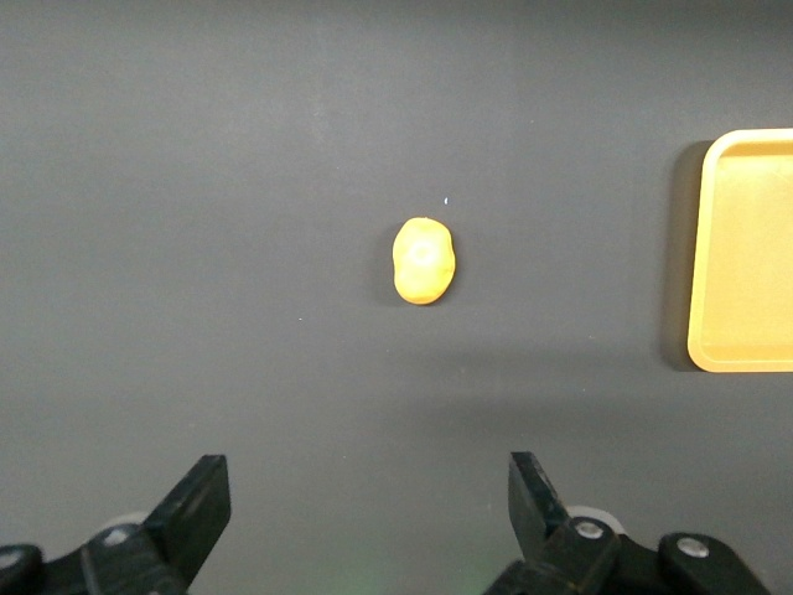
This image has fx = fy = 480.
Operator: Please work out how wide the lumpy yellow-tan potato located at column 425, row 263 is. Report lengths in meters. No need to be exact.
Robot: 0.07 meters
